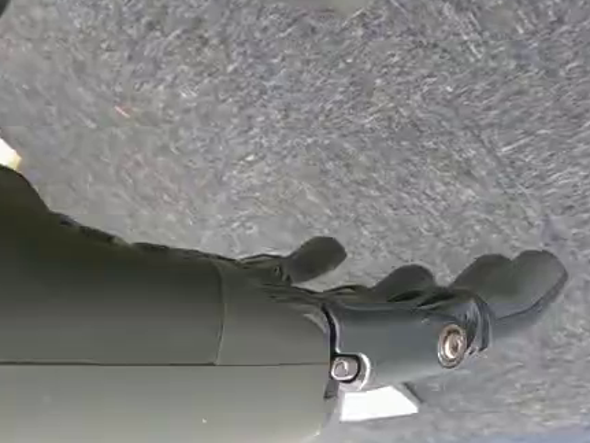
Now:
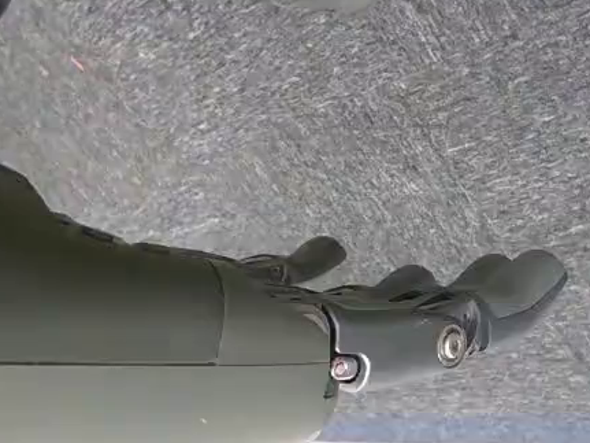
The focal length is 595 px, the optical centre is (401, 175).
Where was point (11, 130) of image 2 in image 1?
[66, 188]
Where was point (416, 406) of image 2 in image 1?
[497, 423]
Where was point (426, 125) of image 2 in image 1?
[477, 126]
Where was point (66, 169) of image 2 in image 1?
[120, 219]
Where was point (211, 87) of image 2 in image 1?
[255, 117]
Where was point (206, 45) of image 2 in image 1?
[245, 76]
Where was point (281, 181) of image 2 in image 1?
[333, 204]
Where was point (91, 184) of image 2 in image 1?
[146, 231]
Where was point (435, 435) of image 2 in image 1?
out of view
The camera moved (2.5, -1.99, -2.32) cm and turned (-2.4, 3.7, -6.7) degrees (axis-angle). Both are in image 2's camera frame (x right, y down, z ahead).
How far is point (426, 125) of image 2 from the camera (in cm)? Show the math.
Same point in image 1: (477, 126)
Lens distortion: small
Corrected for the turn = (477, 126) rotated by (2.4, -3.7, 6.7) degrees = (445, 108)
Disparity in x = 445 − 426 = 19 px
Pixels from centre = 445 − 401 = 44 px
Depth = (focal length × move right − pixels from centre × move ahead) ÷ disparity = (595 × 2.5 − 44 × (-2.32)) ÷ 19 = (1487.5 − (-102.08)) ÷ 19 = 1589.58 ÷ 19 = 83.7 cm
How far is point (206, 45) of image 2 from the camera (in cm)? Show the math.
Same point in image 1: (245, 76)
Lens distortion: small
Corrected for the turn = (245, 76) rotated by (2.4, -3.7, 6.7) degrees = (216, 28)
Disparity in y = 28 − 45 = -17 px
Pixels from centre = 28 − 175 = -147 px
Depth = (focal length × move down − pixels from centre × move ahead) ÷ disparity = (595 × (-1.99) − (-147) × (-2.32)) ÷ (-17) = (-1184.05 − 341.04) ÷ (-17) = -1525.09 ÷ (-17) = 89.7 cm
